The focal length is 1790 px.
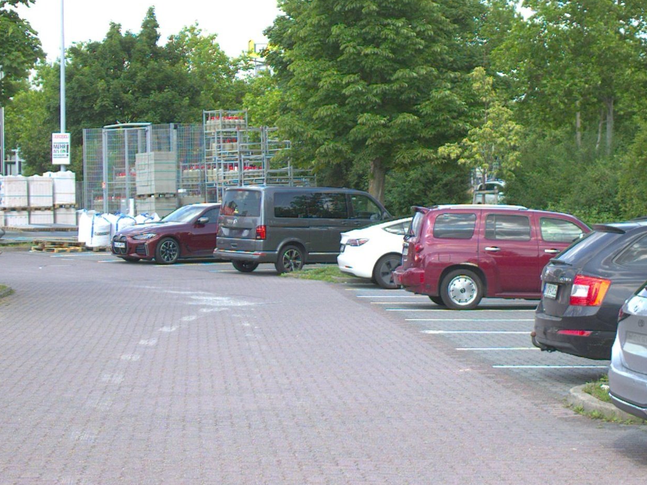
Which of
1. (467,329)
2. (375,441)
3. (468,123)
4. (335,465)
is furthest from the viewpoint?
(468,123)

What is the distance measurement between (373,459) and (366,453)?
271mm

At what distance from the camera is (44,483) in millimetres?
9874

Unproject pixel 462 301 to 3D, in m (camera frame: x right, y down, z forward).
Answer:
(2.07, 0.88, 26.69)

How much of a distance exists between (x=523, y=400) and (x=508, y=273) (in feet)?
40.7

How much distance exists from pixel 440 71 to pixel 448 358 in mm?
28537

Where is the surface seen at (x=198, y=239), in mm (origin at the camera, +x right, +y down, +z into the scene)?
(-3051, -82, 43623)

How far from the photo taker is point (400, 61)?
46736 mm

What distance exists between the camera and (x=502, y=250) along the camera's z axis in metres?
26.8

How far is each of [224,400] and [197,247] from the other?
29.2m

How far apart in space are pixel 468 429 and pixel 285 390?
2820 millimetres

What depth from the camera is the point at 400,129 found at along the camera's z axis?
46.0 metres

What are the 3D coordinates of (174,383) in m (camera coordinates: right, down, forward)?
(-1.32, 1.24, 15.82)

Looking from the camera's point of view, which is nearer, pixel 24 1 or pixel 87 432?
pixel 87 432

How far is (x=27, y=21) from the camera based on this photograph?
29069 millimetres

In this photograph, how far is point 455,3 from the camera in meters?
47.0

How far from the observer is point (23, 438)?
468 inches

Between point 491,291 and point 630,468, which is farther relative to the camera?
point 491,291

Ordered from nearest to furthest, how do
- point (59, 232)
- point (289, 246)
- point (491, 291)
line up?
point (491, 291) → point (289, 246) → point (59, 232)

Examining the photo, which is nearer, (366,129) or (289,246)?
(289,246)

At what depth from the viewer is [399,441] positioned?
12.0 meters

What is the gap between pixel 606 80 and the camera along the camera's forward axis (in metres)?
70.6

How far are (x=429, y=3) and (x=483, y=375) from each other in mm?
31898
